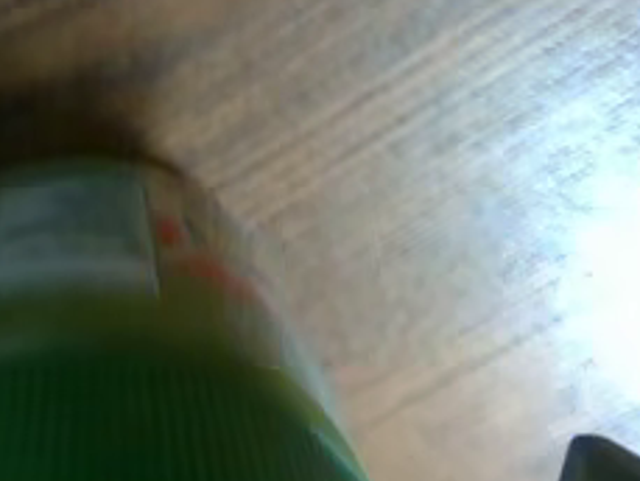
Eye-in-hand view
Estimate how far the surface at 286,437 lies from the surface at 138,110 in the physical scene. Tell me briefly. -> About 7.1 cm.
Give me the range from the camera to the surface at 180,300. Tell me briefly. -> It's roughly 9.8 cm from the lens.
Tell me the distance between the camera and the surface at 138,110. Tell me briefly. -> Its depth is about 13.8 cm.
Say the depth of the surface at 286,437. Tell me briefly. -> Its depth is about 8.4 cm.
So how far away from us is the surface at 20,457 in this picture? Tell me briefly. -> The camera is 6.9 cm from the surface at 20,457.
